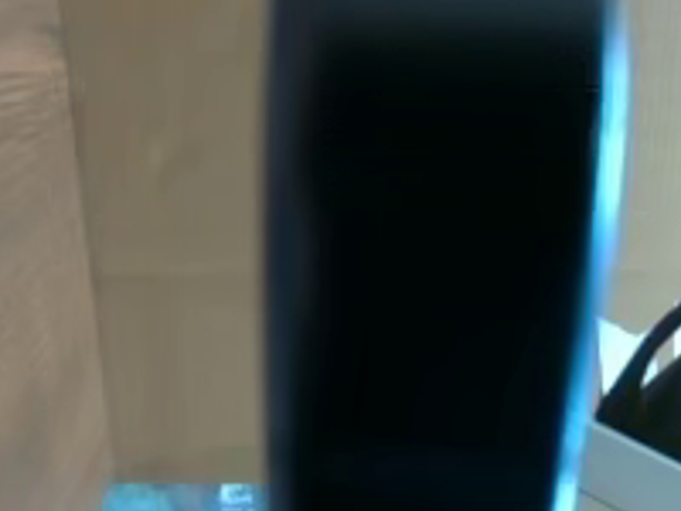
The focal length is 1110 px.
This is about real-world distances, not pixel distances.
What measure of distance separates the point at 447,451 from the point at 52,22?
36.01 inches

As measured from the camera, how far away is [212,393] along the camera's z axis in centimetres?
104.0

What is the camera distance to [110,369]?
3.383 feet

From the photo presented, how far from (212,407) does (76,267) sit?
195 millimetres

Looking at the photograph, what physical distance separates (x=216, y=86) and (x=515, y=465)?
3.057 ft

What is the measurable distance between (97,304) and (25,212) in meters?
0.204

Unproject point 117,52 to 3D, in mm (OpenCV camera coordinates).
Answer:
(-187, -167, 950)

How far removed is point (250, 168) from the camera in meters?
0.980

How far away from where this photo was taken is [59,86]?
36.27 inches

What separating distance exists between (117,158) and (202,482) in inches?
12.83

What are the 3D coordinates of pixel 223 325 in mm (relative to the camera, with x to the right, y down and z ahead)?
(-109, 66, 1022)

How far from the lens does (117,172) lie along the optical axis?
0.979 metres

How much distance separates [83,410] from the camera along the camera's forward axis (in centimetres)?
95.5

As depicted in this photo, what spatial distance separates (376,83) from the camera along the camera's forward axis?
1.68 inches

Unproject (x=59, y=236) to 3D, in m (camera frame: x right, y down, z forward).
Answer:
(-0.229, -0.014, 0.905)

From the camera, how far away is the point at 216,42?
94.8 centimetres

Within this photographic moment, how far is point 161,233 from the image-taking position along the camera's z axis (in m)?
0.996

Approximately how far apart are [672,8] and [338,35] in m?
0.950
